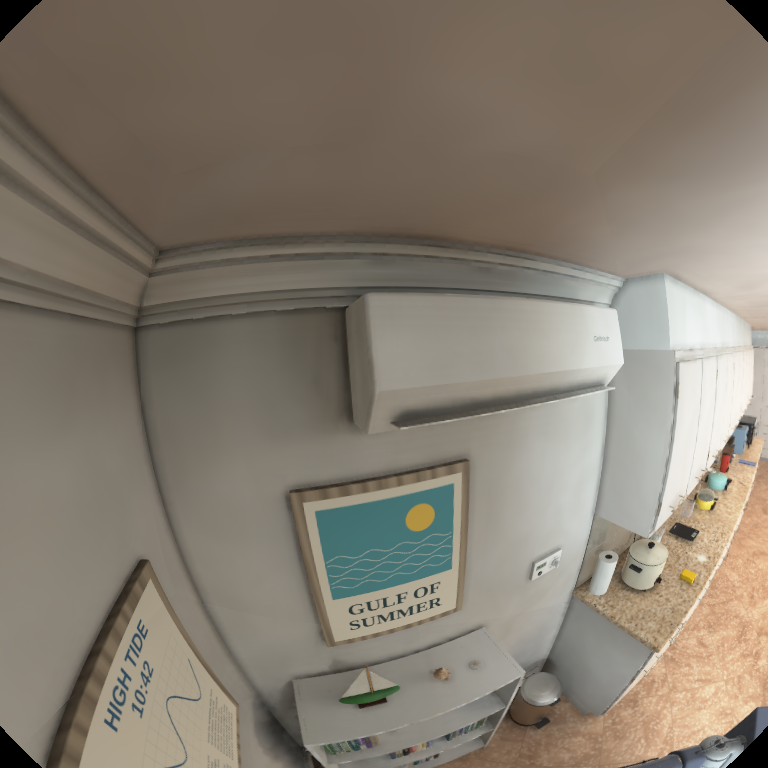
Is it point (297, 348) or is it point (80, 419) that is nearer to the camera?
point (80, 419)

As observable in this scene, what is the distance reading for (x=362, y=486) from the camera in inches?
29.42

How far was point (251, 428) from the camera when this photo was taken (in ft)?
2.227

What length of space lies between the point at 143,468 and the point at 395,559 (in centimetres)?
71.2

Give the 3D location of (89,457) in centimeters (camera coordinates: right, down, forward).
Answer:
(-50.6, 12.6, 35.0)

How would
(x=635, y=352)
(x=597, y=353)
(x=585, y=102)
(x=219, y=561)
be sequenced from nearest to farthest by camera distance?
(x=585, y=102)
(x=219, y=561)
(x=597, y=353)
(x=635, y=352)

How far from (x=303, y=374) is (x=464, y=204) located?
0.501 m

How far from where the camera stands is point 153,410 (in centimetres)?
59.9

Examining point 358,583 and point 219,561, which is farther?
point 358,583

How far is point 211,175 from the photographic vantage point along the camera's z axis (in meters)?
0.292

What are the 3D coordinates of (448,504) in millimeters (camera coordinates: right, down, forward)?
(185, 345, 830)

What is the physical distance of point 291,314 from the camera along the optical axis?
687 mm

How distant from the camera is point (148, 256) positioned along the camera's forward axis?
0.451 m

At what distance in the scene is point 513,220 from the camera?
520 mm

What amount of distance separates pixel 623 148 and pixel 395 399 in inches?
21.91

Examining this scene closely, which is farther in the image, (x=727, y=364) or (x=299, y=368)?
(x=727, y=364)

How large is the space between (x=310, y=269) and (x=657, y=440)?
130.0 centimetres

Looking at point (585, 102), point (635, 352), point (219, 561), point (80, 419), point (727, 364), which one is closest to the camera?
point (585, 102)

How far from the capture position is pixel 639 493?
0.902 m

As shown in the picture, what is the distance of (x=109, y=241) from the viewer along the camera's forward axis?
12.43 inches

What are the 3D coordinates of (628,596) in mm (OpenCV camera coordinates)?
(1266, 1100, 973)

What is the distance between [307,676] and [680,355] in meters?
1.829

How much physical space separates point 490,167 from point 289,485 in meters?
0.769
